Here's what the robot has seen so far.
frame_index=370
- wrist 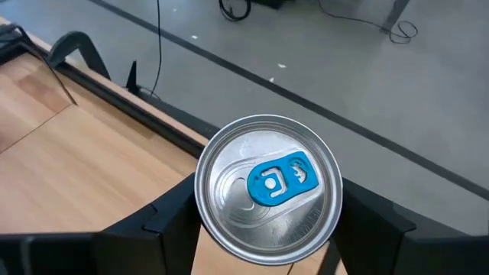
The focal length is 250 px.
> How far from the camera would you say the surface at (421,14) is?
257.4 centimeters.
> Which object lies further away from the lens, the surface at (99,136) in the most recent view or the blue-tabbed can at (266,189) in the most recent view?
The surface at (99,136) in the most recent view.
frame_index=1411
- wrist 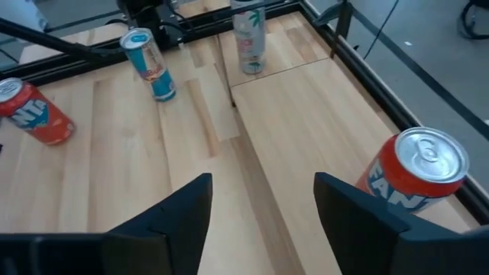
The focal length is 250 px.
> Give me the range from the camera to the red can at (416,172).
20.0 centimeters.
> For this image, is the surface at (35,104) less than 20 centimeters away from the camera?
No.
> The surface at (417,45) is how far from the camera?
174.3 centimeters.
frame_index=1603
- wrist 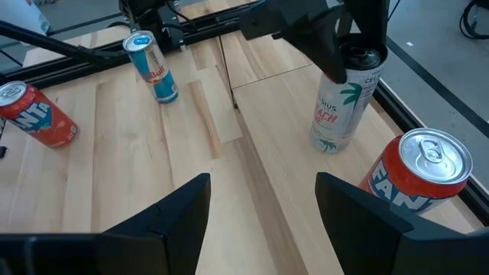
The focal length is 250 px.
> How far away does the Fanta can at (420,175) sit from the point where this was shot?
19.9 centimeters.
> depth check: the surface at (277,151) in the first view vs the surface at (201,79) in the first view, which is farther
The surface at (201,79) in the first view.
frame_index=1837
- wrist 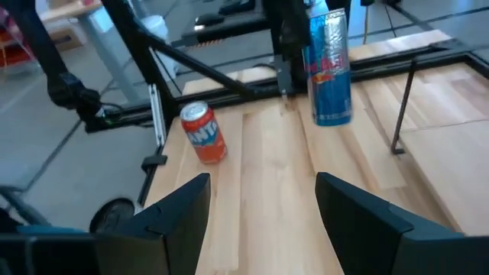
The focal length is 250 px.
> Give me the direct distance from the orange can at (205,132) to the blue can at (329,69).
25.2 centimeters.
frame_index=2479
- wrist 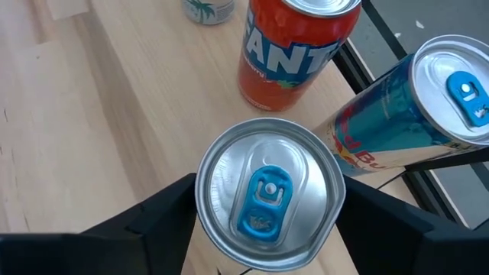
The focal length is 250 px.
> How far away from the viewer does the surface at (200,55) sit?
24.6 centimeters.
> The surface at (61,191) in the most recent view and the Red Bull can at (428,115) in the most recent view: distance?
30.1 centimeters.
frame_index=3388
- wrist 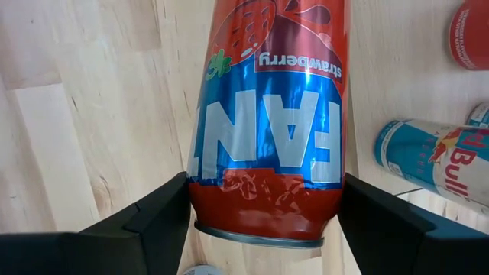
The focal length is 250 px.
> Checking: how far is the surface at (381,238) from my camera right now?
7.4 centimeters.
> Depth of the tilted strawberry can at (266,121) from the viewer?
8.3 centimeters.
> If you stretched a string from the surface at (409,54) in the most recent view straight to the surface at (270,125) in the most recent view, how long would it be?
20.4 centimeters.
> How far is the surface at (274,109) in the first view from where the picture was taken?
162.4 centimeters.
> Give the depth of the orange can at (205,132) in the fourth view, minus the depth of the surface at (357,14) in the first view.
-194.1 centimeters.
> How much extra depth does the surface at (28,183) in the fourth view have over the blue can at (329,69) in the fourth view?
177.2 centimeters.
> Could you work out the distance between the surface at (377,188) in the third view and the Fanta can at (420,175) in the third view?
5.2 centimeters.
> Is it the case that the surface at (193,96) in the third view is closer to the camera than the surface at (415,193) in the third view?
No.
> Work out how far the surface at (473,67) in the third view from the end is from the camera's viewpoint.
54.4 centimeters.
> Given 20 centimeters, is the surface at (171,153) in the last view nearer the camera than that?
No.
